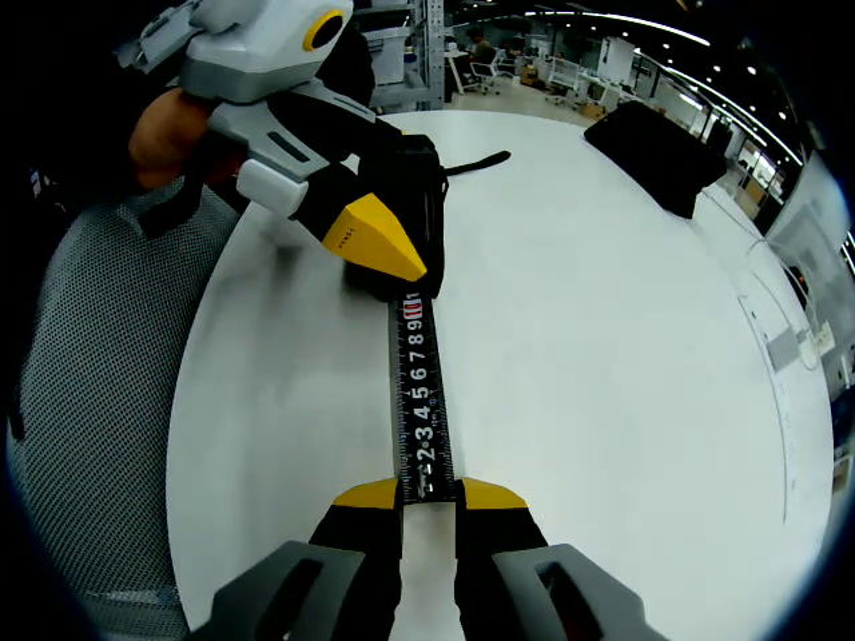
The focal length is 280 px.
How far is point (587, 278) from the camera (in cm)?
18.6
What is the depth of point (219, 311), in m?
0.18
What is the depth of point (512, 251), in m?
0.20
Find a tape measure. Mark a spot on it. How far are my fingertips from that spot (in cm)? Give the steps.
Where the fingertips would meet: at (439, 467), depth: about 12.5 cm
Tape measure: at (425, 468), depth: about 10.8 cm
Forward = object depth - fingertip depth = 10.8 - 12.5 = -1.7 cm
Right of the fingertips: about -0.6 cm
Down from the fingertips: about -0.9 cm
Distance = sqrt(forward^2 + right^2 + down^2) = sqrt((-1.7)^2 + (-0.6)^2 + (-0.9)^2) = 2.0 cm
